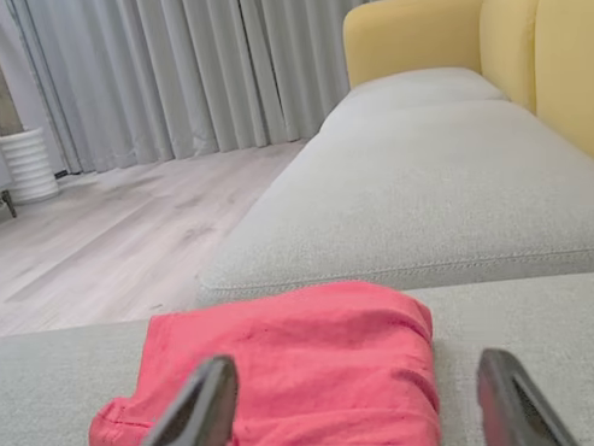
Judging by depth only, is the spot at (43, 201) nearer to the viewer than the spot at (11, 5)?
Options: No | Yes
Answer:
Yes
Guess how far the spot at (162, 33) is from the lens.
Options: 7.85 m | 15.77 m | 3.91 m | 31.67 m
Answer:
3.91 m
depth from camera for the spot at (277, 385)
Options: 0.26 m | 0.42 m
Answer:
0.26 m
Not the pixel distance, the real one: how far is the spot at (139, 335) from the spot at (162, 33)?
Options: 3.70 m | 8.07 m | 0.78 m | 1.70 m
Answer:
3.70 m
If you stretched a string from the spot at (240, 36) straight to the spot at (11, 5), how long would it be?
Options: 0.88 m | 1.42 m
Answer:
1.42 m
